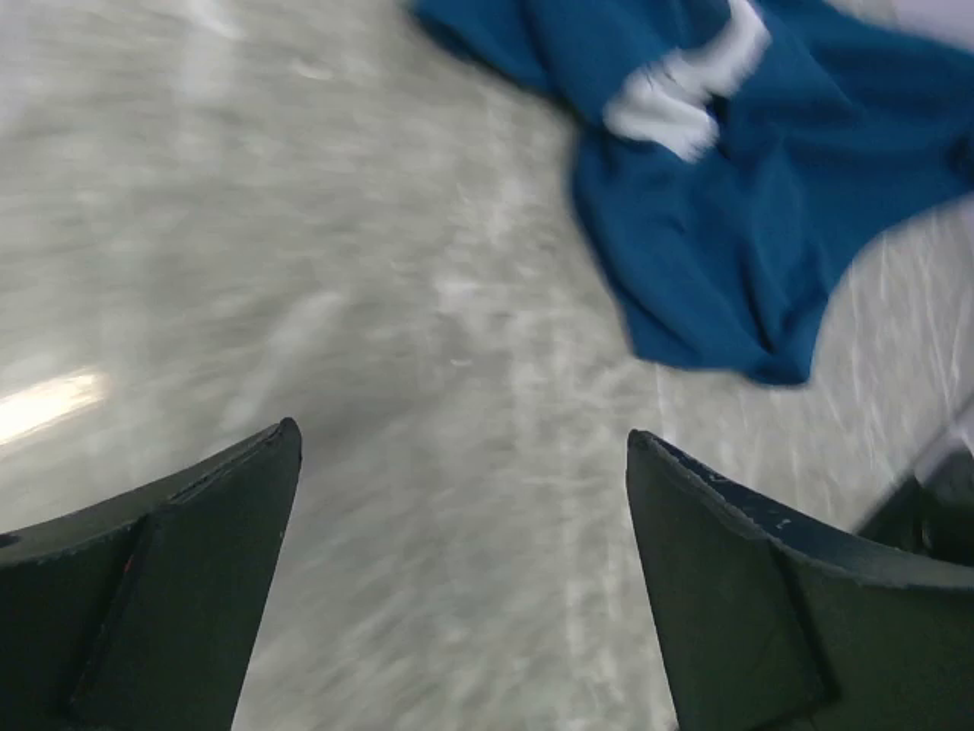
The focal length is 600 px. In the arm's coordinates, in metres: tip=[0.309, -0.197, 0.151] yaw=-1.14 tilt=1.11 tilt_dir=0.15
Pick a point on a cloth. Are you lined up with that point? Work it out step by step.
Cloth: pixel (763, 133)
Going straight down, the gripper lands at: (324, 449)
Offset right in the picture ≈ 0.264 m
Offset up in the picture ≈ 0.211 m
Picture right, in the arm's axes = (cos(yaw), sin(yaw)) = (cos(-1.14), sin(-1.14)) = (0.418, -0.909)
Picture up, in the arm's axes = (-sin(yaw), cos(yaw)) = (0.909, 0.418)
Move = offset right × picture right + offset up × picture up = 0.264 × (0.418, -0.909) + 0.211 × (0.909, 0.418) = (0.302, -0.152) m
Goal = tip + move = (0.309, -0.197) + (0.302, -0.152) = (0.611, -0.349) m
Length of the move = √(0.302² + (-0.152)²) = 0.338 m
Lined up (within 0.02 m)? 0.338 ≥ 0.02, so no
